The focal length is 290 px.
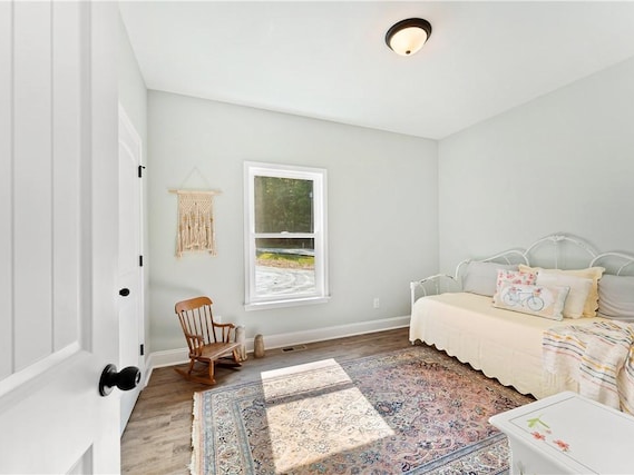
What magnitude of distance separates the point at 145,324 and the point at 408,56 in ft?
10.7

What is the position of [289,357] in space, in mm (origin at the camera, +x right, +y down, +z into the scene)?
(-282, 1246, 3027)

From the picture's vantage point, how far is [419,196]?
4218 millimetres

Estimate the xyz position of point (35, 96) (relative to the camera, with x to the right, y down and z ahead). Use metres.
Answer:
(-0.43, -0.22, 0.46)

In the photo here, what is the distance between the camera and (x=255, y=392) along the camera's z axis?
2.36m

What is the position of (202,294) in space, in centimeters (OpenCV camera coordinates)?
(-117, 59, 304)

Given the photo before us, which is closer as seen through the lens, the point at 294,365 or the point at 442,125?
the point at 294,365

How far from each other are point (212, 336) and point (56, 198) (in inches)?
110

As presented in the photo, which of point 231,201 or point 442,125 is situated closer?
point 231,201

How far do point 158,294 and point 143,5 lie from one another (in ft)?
7.59

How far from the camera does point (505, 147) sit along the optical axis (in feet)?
11.2

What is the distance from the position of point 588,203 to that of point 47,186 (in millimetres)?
3772

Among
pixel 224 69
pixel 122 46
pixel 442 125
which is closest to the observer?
pixel 122 46

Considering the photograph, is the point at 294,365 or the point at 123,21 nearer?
the point at 123,21

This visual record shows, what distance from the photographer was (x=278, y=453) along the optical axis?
169cm

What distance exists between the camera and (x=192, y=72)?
263 centimetres

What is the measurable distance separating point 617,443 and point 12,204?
186 cm

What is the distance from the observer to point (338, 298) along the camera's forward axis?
3653 millimetres

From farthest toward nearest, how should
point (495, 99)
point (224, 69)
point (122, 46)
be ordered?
point (495, 99) → point (224, 69) → point (122, 46)

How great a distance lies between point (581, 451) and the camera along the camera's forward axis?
103 centimetres

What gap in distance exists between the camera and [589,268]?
259 cm

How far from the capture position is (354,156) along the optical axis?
379 cm

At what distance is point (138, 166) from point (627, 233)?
420 centimetres
